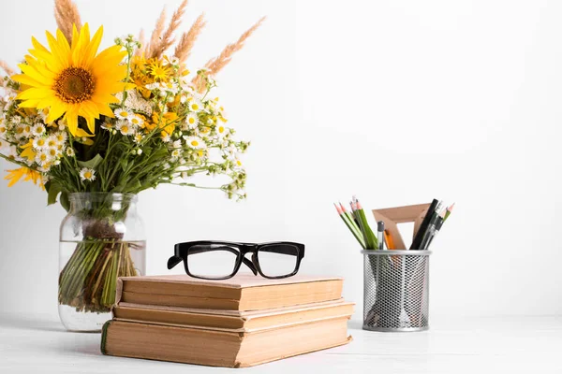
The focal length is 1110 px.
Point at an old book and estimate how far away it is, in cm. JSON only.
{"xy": [221, 341], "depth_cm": 104.1}
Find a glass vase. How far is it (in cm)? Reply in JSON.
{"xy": [97, 256], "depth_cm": 126.4}
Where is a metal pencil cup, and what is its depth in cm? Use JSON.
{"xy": [396, 290], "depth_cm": 133.4}
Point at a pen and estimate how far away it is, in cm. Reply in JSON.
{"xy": [424, 225], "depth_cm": 136.5}
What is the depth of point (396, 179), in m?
1.543
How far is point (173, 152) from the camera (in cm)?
126.0
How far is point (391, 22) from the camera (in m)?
1.562
